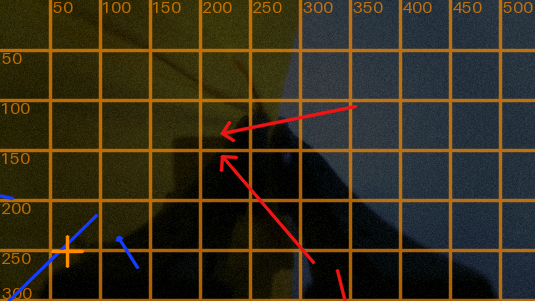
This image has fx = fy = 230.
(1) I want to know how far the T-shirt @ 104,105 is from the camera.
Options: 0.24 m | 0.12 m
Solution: 0.12 m
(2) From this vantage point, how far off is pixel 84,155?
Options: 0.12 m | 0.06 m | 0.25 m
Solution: 0.12 m
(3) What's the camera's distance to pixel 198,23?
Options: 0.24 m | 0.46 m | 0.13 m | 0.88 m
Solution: 0.13 m
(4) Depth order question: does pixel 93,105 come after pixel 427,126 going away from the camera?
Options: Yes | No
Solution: No
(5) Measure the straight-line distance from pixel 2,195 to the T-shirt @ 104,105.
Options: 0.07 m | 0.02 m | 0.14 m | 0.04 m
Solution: 0.07 m
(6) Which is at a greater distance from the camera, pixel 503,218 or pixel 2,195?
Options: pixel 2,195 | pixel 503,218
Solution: pixel 503,218
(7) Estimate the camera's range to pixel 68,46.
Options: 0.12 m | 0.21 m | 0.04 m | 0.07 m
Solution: 0.12 m
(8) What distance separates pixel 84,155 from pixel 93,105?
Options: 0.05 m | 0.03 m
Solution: 0.03 m
